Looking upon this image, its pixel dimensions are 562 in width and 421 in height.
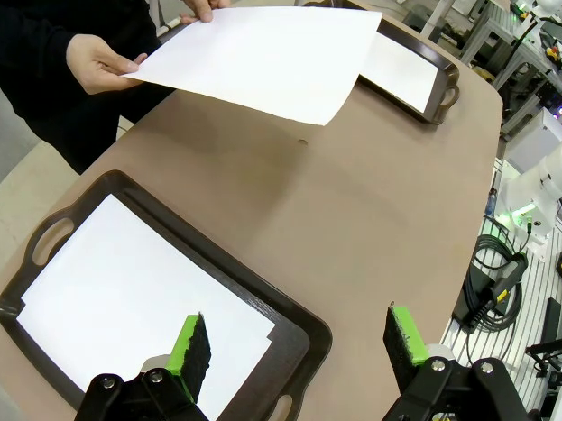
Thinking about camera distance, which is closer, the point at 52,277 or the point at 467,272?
the point at 52,277

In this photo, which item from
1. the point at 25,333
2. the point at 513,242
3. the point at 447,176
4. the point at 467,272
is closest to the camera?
the point at 25,333

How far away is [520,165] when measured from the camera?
1829mm

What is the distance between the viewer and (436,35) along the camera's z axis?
1924mm

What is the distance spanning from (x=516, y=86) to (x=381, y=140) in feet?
7.394

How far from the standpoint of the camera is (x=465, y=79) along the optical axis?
2.440ft

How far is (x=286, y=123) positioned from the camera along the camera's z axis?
546 millimetres

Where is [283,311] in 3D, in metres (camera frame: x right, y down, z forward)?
(0.003, 0.132, 0.412)

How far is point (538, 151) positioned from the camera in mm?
1671

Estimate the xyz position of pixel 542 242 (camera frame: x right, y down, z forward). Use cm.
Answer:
(77.4, 8.4, 74.0)

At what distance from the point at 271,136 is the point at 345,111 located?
161 mm

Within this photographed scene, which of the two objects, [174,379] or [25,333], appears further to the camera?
[25,333]

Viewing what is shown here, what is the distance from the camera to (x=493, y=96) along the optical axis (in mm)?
751

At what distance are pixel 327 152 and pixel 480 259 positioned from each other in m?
0.490

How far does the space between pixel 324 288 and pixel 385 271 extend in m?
0.103

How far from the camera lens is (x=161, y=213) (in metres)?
0.433

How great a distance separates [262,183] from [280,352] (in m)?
0.246

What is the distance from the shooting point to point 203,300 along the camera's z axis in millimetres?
399

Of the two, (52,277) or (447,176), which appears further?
(447,176)

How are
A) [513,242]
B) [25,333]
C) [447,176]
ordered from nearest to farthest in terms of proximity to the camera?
[25,333], [447,176], [513,242]

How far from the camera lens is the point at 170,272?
40.7 centimetres

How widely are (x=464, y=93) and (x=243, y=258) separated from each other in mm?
700

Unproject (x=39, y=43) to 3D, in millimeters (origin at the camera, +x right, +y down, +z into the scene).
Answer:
(-333, -236, 318)
